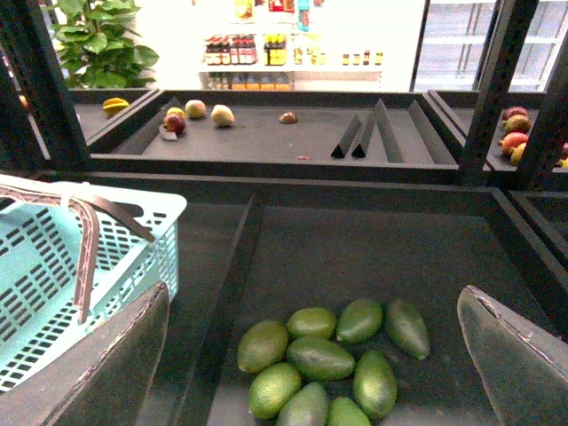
> In the wrist cam view, is the avocado at (x=318, y=358) up or down from where the gripper points, and by how much? Roughly is fine. Tell me briefly.
Shift 14 inches down to line up.
> Along the approach axis only, how far from the fingertips to the avocado at (x=318, y=358)? Roughly is fine. Tell me briefly.
Approx. 10 inches.
> Figure out whether the handle lies left or right of the hand. Tell me briefly.
Left for the handle.
